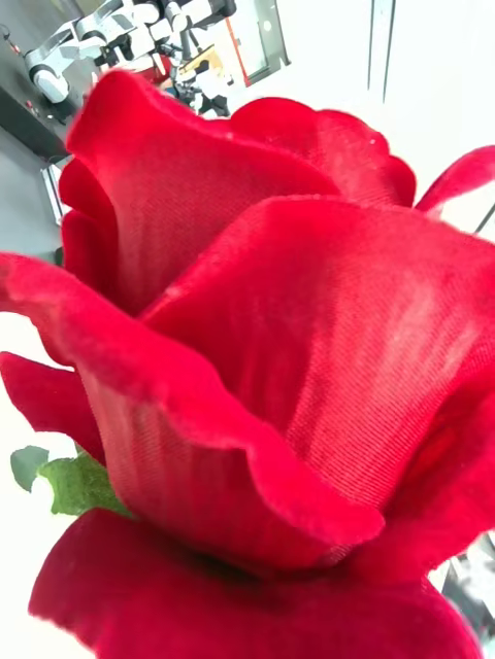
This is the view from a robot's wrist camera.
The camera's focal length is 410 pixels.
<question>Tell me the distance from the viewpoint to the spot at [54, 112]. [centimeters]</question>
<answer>That's 240.6 cm.</answer>
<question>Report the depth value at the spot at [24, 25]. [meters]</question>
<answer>Somewhere near 2.627 m.</answer>
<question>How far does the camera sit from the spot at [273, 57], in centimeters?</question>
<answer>About 629.6 cm from the camera.</answer>
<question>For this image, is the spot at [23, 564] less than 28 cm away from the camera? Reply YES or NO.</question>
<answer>NO</answer>
